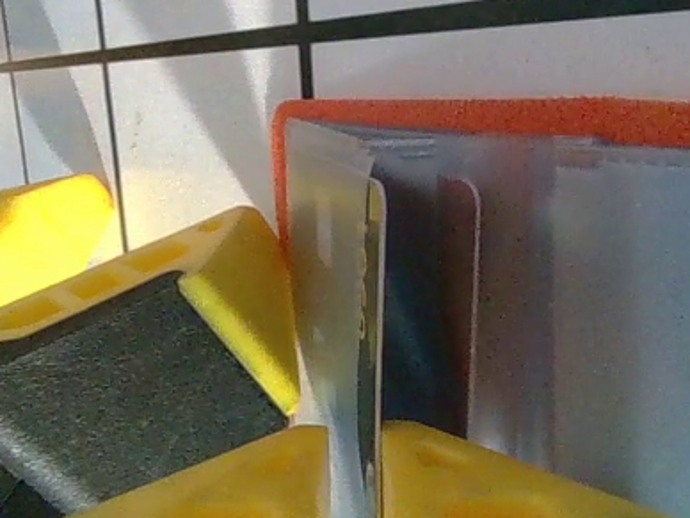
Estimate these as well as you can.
Which is nearest the camera out of the thin silvery card at [340, 282] and pixel [575, 168]? -> pixel [575, 168]
From the camera's viewpoint, is pixel [93, 250] closer in than the card holder at [585, 127]? True or false? -> false
I need the actual distance from pixel [196, 150] to the card holder at [585, 127], not the on-screen one. -> 108 mm
the camera and pixel [427, 194] less than 240 mm apart? True or false? -> true
Depth estimate for pixel [22, 145], please. -> 288 mm
Is pixel [559, 419] more than 180 mm from where the picture was taken? True or false? -> false
If I drew a straight line from pixel [427, 194] to the thin silvery card at [340, 282], how long would it be? -> 22 mm
Work out how far pixel [665, 31] is from the camera's viewpoint. -> 80 mm
